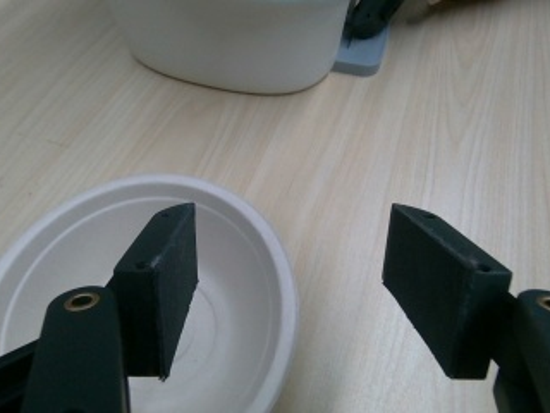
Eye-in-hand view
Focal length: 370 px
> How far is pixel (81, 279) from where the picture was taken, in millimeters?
Approx. 184 millimeters
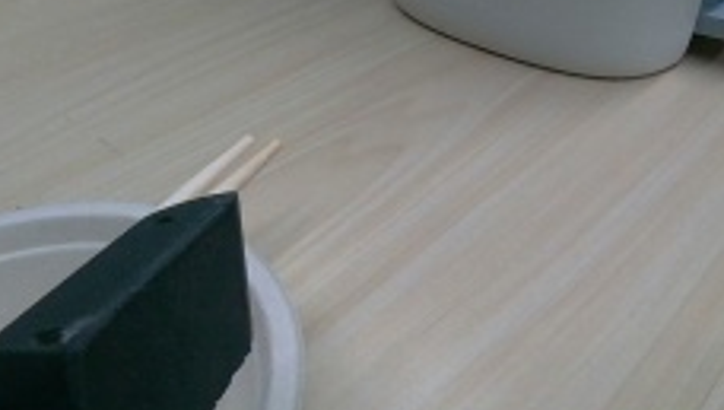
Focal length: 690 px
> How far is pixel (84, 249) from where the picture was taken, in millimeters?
Approx. 208 millimeters
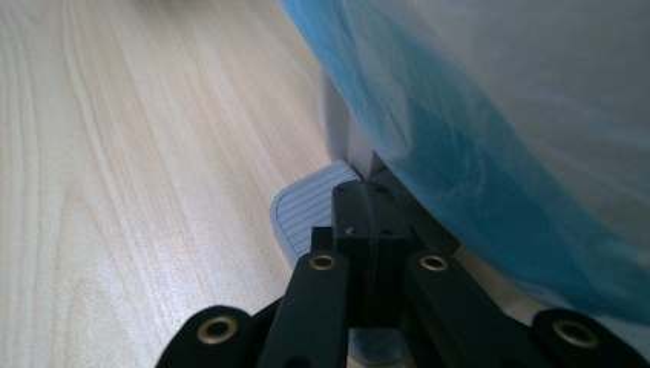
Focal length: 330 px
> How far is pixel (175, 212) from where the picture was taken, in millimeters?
Approx. 128 millimeters
